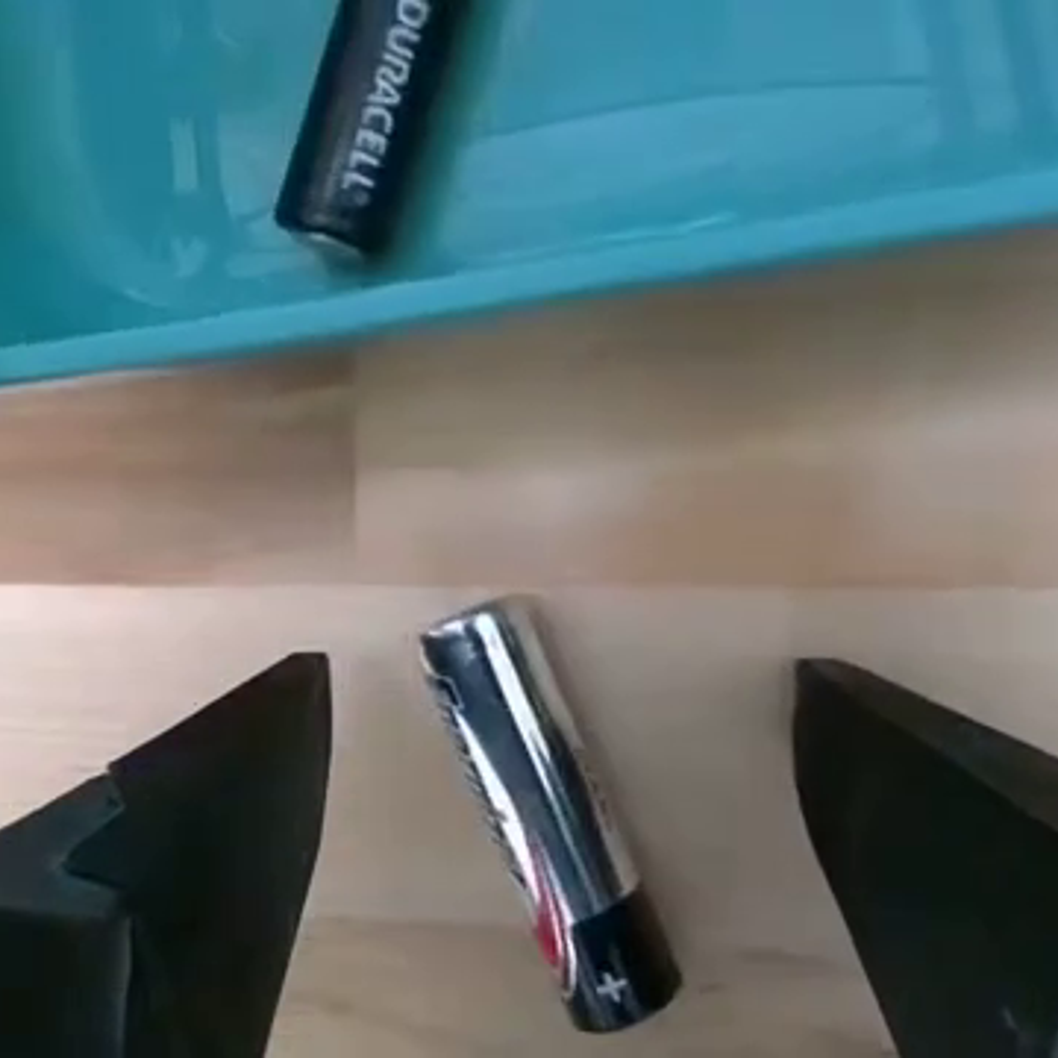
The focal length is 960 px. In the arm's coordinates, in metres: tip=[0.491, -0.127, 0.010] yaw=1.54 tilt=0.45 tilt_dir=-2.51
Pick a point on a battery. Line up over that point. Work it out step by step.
Battery: pixel (486, 659)
Where the gripper would land: (561, 692)
Offset right in the picture ≈ -0.008 m
Offset up in the picture ≈ 0.004 m
Picture right, in the arm's axes = (cos(yaw), sin(yaw)) = (cos(1.54), sin(1.54)) = (0.031, 1.000)
Picture up, in the arm's axes = (-sin(yaw), cos(yaw)) = (-1.000, 0.031)
Move = offset right * picture right + offset up * picture up = -0.008 * (0.031, 1.000) + 0.004 * (-1.000, 0.031) = (-0.004, -0.008) m
New position = tip + move = (0.491, -0.127) + (-0.004, -0.008) = (0.487, -0.135) m
Distance to move = sqrt((-0.004)^2 + (-0.008)^2) = 0.009 m
Lined up to begin with (within 0.02 m)? 0.009 < 0.02, so yes
